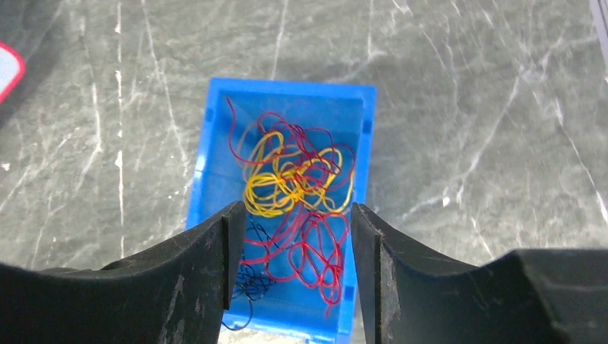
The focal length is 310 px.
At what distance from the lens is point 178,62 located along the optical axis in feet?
1.384

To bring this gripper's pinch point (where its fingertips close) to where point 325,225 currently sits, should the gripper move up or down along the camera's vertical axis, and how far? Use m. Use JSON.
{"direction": "down", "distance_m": 0.043}

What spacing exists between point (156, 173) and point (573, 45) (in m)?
0.526

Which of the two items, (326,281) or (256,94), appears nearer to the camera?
(256,94)

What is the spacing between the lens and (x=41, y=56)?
17.94 inches

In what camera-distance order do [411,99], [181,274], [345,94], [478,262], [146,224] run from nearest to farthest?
1. [181,274]
2. [345,94]
3. [478,262]
4. [411,99]
5. [146,224]

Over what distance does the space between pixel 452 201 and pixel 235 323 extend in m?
0.265

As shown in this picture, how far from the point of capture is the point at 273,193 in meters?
0.361

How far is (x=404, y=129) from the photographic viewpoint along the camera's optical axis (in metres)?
0.367

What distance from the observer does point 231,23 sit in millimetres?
418

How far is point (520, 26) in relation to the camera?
0.364 metres

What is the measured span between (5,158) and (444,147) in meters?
0.596

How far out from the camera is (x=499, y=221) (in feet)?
1.110

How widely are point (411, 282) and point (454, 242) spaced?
32.0cm

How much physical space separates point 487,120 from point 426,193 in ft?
0.362

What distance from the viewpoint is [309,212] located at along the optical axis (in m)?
0.352

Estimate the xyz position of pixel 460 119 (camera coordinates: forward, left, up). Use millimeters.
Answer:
(359, -175, 59)

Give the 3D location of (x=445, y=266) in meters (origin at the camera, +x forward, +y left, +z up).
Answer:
(0.070, -0.031, -0.022)

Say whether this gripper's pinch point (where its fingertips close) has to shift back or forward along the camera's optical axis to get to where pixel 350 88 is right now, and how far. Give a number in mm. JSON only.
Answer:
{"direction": "forward", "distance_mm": 118}

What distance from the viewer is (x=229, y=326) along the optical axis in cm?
30.9

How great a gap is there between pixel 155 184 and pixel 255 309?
206 millimetres

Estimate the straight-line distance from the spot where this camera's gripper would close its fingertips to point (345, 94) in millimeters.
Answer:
150

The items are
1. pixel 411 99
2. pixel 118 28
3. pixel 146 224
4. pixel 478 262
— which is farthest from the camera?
pixel 118 28

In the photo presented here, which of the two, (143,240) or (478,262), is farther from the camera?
(143,240)

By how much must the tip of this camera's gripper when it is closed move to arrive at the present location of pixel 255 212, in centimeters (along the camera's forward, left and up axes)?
(21.1, 5.7, -3.0)

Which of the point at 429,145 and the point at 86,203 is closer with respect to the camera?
the point at 429,145

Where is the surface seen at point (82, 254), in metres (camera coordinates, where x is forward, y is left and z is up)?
(0.403, 0.297, -0.109)
